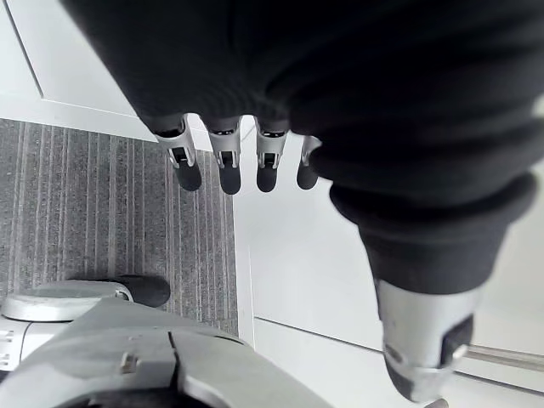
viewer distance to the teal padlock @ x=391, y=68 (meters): not found
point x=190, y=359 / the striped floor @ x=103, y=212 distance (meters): 0.519
